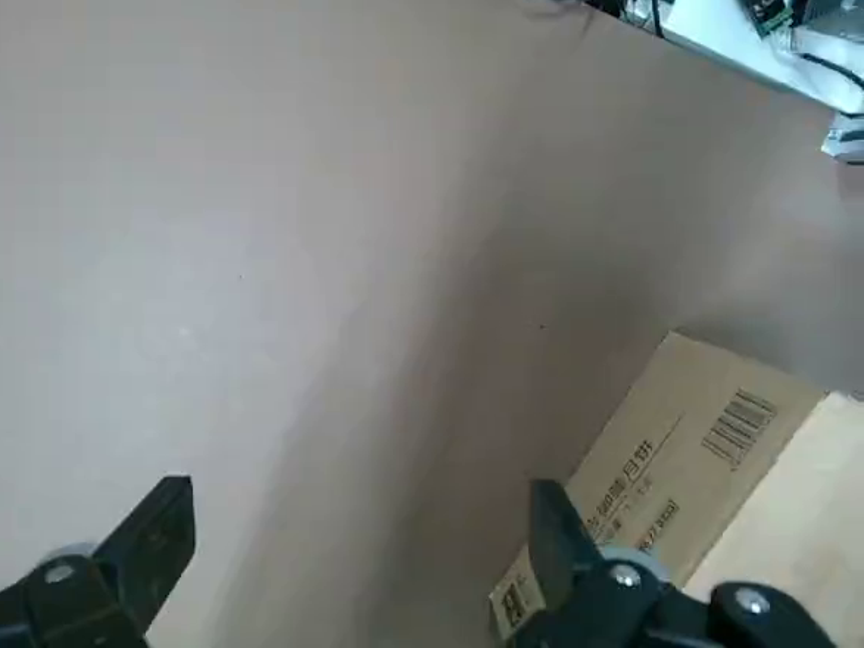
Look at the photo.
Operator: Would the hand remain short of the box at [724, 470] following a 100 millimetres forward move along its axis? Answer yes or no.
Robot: yes
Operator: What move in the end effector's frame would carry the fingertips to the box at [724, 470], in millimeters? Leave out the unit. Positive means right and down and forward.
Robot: (+249, +107, +258)
